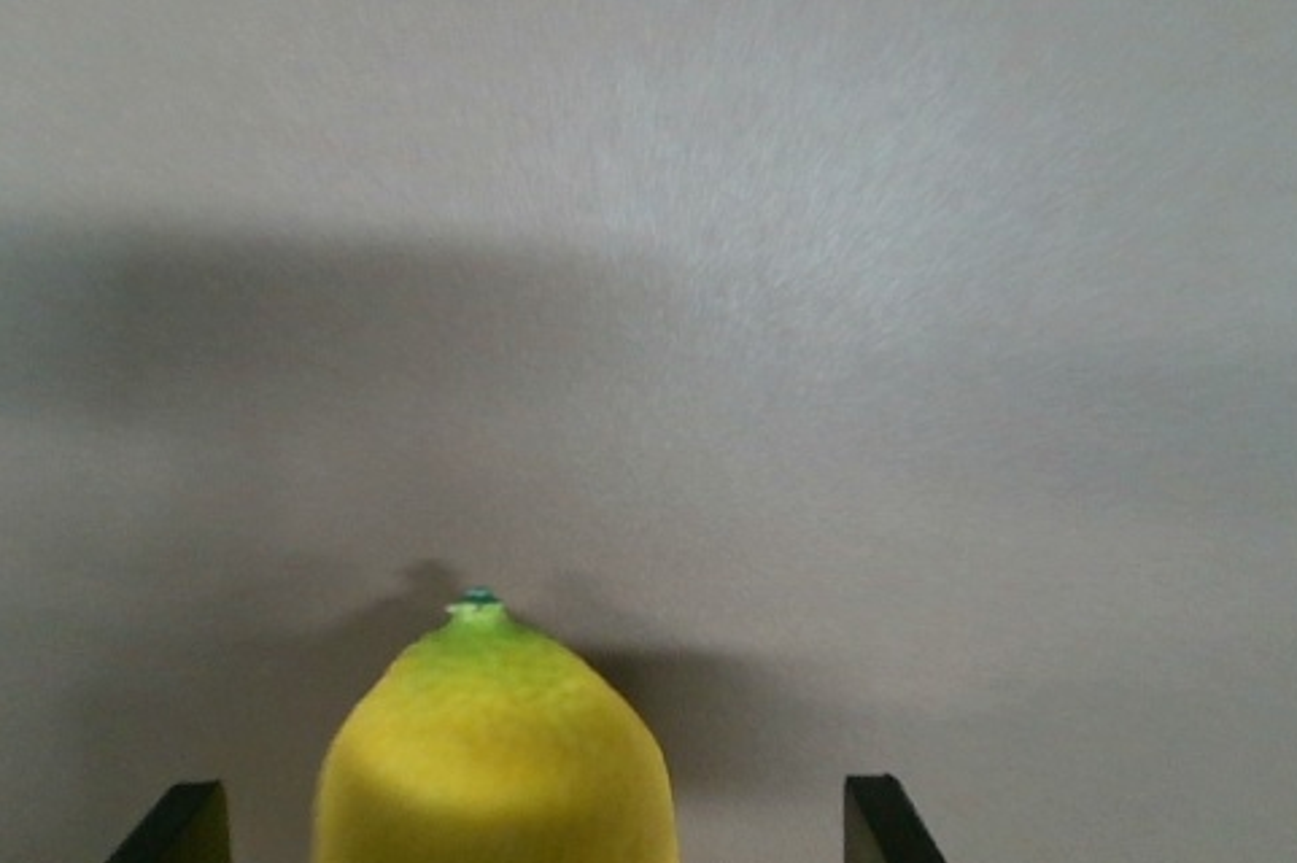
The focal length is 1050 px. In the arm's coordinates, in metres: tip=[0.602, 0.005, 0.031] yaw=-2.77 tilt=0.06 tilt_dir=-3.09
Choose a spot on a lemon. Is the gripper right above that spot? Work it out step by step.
Lemon: at (497, 850)
Going straight down, the gripper lands at: (539, 791)
Offset right in the image ≈ -0.005 m
Offset up in the image ≈ 0.004 m
Image right, in the arm's axes = (cos(yaw), sin(yaw)) = (cos(-2.77), sin(-2.77)) = (-0.932, -0.363)
Image up, in the arm's axes = (-sin(yaw), cos(yaw)) = (0.363, -0.932)
Move = offset right · image right + offset up · image up = -0.005 · (-0.932, -0.363) + 0.004 · (0.363, -0.932) = (0.006, -0.002) m
New position = tip + move = (0.602, 0.005) + (0.006, -0.002) = (0.608, 0.003) m
Length of the move = √(0.006² + (-0.002)²) = 0.006 m
Lined up (within 0.02 m)? 0.006 < 0.02, so yes
